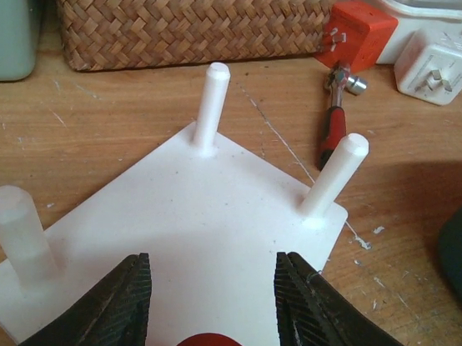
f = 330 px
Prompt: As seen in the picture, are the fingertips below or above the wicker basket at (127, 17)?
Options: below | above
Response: below

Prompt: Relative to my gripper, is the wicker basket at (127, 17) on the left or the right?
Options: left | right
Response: left

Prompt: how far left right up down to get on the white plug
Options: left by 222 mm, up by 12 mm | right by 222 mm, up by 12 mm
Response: right by 222 mm, up by 12 mm

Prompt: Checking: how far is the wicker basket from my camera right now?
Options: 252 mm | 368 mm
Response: 252 mm

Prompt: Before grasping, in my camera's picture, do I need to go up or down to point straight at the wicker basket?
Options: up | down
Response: up

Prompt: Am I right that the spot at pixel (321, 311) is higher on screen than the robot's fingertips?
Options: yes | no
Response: no

